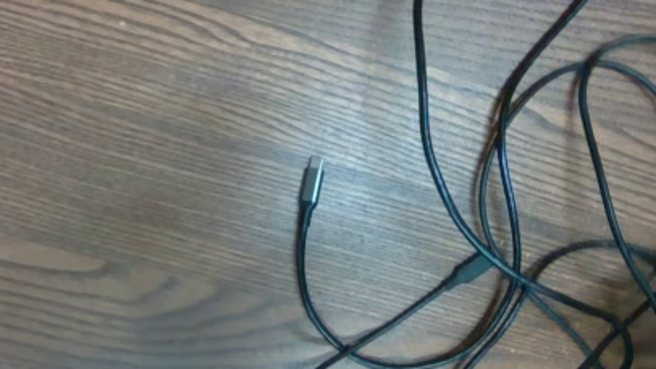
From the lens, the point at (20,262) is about 30.6 cm away.
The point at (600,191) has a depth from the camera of 34.9 cm.
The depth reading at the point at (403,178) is 33.2 cm.
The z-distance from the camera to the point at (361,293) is 33.0 cm.
